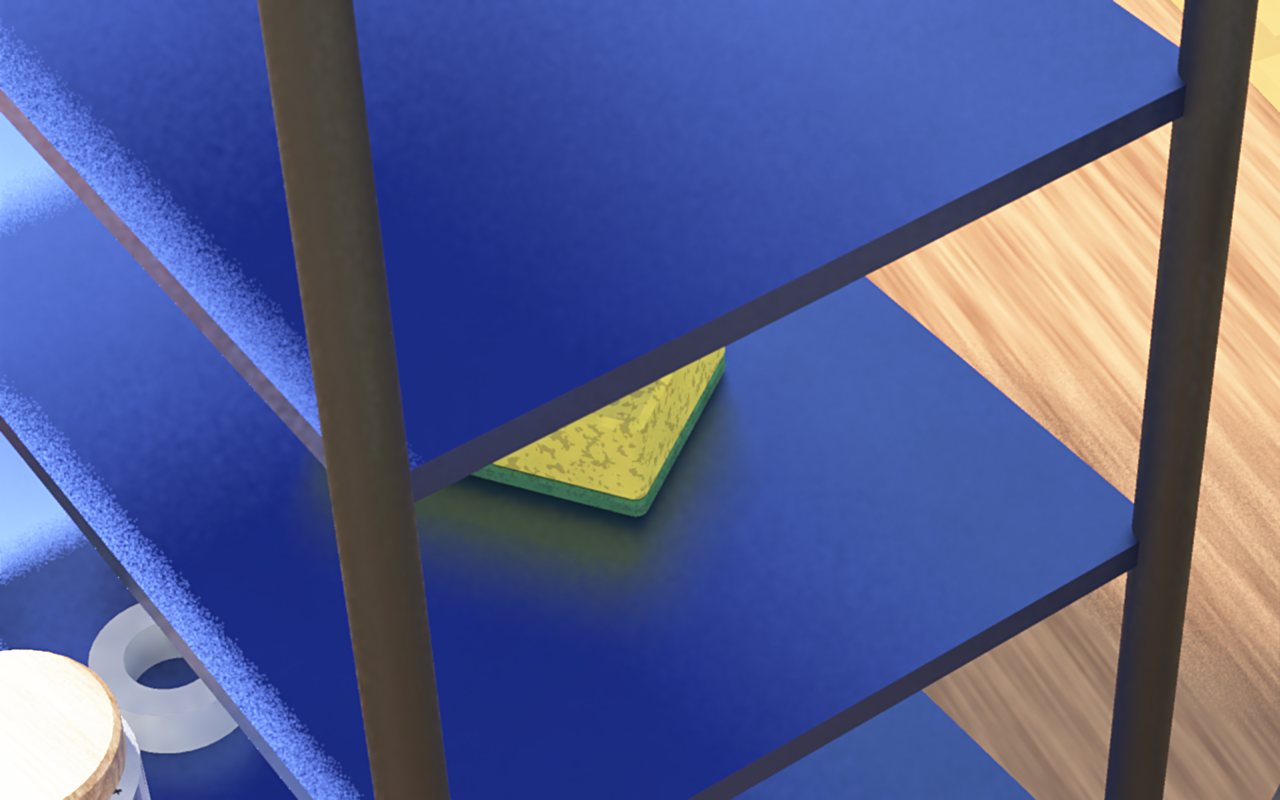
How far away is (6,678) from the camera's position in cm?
92.3

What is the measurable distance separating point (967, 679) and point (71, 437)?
1.087 feet

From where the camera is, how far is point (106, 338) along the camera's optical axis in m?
0.97

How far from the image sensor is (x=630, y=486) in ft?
2.94

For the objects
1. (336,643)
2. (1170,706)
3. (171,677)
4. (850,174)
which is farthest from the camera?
(171,677)

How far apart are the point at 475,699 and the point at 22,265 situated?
0.795ft

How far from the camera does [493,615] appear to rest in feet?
2.89

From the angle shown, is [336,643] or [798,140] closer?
[798,140]

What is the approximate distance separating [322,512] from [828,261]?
23.3 centimetres

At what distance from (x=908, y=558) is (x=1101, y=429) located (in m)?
0.30

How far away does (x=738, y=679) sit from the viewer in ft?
2.82

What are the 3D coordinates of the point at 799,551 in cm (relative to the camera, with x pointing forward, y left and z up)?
(89.4, -4.6, -4.3)

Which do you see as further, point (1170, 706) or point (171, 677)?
point (171, 677)

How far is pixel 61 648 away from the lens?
1.10 m

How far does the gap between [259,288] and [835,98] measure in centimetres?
15.3

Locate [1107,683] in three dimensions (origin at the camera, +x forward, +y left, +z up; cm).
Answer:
(108.3, -16.2, -9.8)

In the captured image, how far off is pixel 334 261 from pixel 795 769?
45.8cm

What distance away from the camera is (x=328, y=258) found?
0.63 m

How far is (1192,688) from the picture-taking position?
1080mm

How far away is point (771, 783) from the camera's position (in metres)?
1.04

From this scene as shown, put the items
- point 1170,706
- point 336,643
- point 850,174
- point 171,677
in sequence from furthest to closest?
1. point 171,677
2. point 1170,706
3. point 336,643
4. point 850,174

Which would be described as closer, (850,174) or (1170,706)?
(850,174)

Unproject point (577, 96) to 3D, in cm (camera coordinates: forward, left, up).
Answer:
(78.6, 1.6, 7.6)
